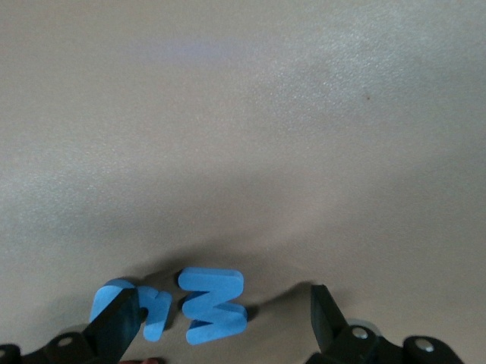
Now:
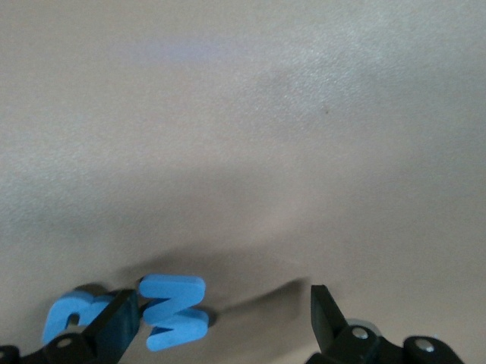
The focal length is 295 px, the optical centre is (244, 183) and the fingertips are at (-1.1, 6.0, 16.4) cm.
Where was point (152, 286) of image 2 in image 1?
[191, 279]
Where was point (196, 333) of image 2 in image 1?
[235, 327]
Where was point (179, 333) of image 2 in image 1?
[218, 327]
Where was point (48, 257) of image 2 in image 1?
[90, 249]
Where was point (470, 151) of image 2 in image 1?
out of view
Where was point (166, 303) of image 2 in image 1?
[205, 296]
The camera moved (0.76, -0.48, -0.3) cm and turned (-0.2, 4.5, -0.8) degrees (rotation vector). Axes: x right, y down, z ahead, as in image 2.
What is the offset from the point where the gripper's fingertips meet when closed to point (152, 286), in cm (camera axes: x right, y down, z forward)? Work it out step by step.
Match in image 1: (191, 279)
Lens distortion: small
With the camera's turn undone = (191, 279) rotated by (0.2, -4.5, 0.8) degrees = (165, 279)
Disparity in x = 165 - 152 = 13 px
Pixels from centre = 165 - 244 = -79 px
Depth = (focal length * move right - pixels from centre * move ahead) / disparity = (295 * 0.76 - (-79) * (-0.3)) / 13 = (224.2 - 23.7) / 13 = 200.5 / 13 = 15.4 cm
Right of the camera = (x - centre x) * depth / focal length = (152 - 244) * 15.4 / 295 = -4.8 cm
Down from the camera = (y - centre y) * depth / focal length = (286 - 183) * 15.4 / 295 = 5.4 cm
Offset = (right, down, depth) - fingertips = (-4.8, 5.4, 15.4) - (-1.1, 6.0, 16.4) = (-3.7, -0.6, -1.0) cm
If I closed now, would that point be between the fingertips? maybe
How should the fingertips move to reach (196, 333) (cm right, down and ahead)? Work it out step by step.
Match in image 1: (235, 327)
Lens distortion: small
With the camera's turn undone = (235, 327) rotated by (0.2, -4.5, 0.8) degrees = (210, 326)
Disparity in x = 210 - 196 = 14 px
Pixels from centre = 210 - 244 = -34 px
Depth = (focal length * move right - pixels from centre * move ahead) / disparity = (295 * 0.76 - (-34) * (-0.3)) / 14 = (224.2 - 10.2) / 14 = 214 / 14 = 15.3 cm
Right of the camera = (x - centre x) * depth / focal length = (196 - 244) * 15.3 / 295 = -2.5 cm
Down from the camera = (y - centre y) * depth / focal length = (333 - 183) * 15.3 / 295 = 7.8 cm
Offset = (right, down, depth) - fingertips = (-2.5, 7.8, 15.3) - (-1.1, 6.0, 16.4) = (-1.4, 1.8, -1.1) cm
If I closed now, would that point be between the fingertips? maybe
